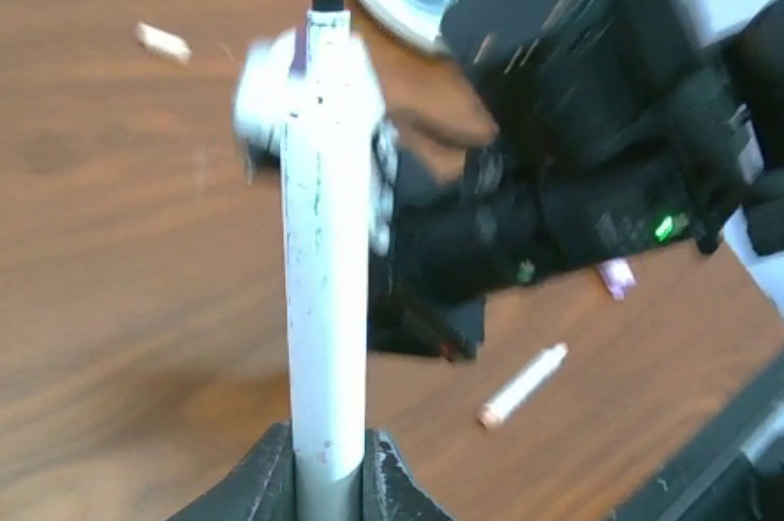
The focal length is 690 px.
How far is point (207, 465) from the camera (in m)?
0.36
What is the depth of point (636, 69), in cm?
20.2
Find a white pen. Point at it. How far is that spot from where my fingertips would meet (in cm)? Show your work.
Where the fingertips would meet: at (330, 439), depth ≈ 14.8 cm
White pen: at (325, 145), depth ≈ 9.0 cm
Forward = object depth − fingertip depth = 9.0 − 14.8 = -5.8 cm
Right of the fingertips ≈ 0.2 cm
Down from the fingertips ≈ -4.8 cm
Straight-line distance = √(forward² + right² + down²) = √((-5.8)² + 0.2² + (-4.8)²) = 7.5 cm
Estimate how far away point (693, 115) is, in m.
0.21
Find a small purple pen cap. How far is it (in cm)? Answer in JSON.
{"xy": [626, 280], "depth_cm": 58.8}
